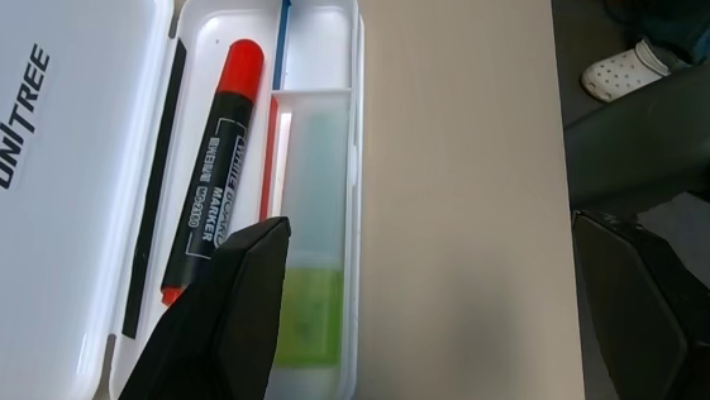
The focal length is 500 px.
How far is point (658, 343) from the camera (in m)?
0.084
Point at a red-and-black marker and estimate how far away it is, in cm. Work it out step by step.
Position in the image: (220, 157)
Opposite edges: (193, 168), (237, 180)
Apparent size = √((237 - 193)² + (180 - 168)²) = 46 px
Physical size ≈ 1.8 cm
Distance = focal length · physical size / apparent size = 500 · 1.8 / 46 = 19.6 cm
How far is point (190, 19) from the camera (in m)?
0.246
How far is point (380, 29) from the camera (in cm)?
25.2
